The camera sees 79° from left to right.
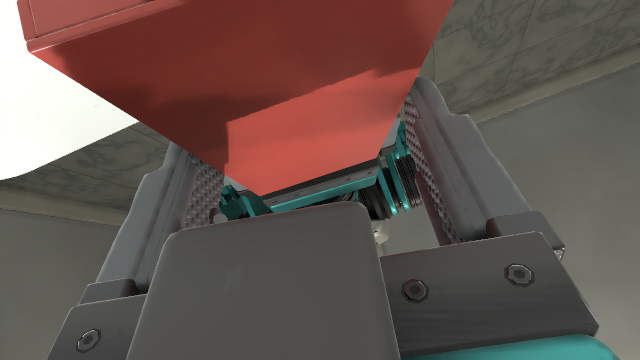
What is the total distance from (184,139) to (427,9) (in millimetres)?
73

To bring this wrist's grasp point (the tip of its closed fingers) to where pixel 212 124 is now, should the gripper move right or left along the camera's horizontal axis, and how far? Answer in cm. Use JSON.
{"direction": "left", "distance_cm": 2.5}

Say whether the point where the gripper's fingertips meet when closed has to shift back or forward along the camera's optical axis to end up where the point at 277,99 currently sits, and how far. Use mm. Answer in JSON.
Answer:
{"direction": "back", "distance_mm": 51}

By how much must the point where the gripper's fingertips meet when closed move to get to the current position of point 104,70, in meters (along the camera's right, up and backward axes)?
(-0.033, -0.001, 0.088)

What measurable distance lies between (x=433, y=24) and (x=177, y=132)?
7.1cm

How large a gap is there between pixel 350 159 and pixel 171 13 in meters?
0.165

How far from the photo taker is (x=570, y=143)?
2141mm

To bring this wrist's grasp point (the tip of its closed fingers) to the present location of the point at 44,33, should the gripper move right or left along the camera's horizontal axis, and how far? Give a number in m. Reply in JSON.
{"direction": "left", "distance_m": 0.037}

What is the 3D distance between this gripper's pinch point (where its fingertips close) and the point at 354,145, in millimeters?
39

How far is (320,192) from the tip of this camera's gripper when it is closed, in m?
0.166

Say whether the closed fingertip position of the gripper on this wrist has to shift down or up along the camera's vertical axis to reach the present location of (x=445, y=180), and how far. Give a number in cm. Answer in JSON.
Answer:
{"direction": "down", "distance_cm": 2.0}

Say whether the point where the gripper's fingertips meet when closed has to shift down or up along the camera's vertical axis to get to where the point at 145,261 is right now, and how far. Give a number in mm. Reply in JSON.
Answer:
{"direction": "down", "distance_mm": 41}

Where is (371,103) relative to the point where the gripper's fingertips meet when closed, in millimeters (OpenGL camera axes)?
(23, 6, 22)

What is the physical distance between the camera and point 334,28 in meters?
0.080

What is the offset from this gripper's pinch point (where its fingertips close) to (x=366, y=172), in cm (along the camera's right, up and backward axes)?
(4.2, -1.4, -14.9)

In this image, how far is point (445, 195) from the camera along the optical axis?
9.9cm

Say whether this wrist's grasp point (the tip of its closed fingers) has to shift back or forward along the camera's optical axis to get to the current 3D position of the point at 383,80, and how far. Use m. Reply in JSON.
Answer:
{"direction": "back", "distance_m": 0.040}

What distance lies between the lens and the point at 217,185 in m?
0.155

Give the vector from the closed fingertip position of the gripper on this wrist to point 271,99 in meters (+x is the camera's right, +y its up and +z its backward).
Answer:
(-0.008, 0.002, 0.053)

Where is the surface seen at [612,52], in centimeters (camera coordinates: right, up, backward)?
(162.7, 70.9, -215.9)
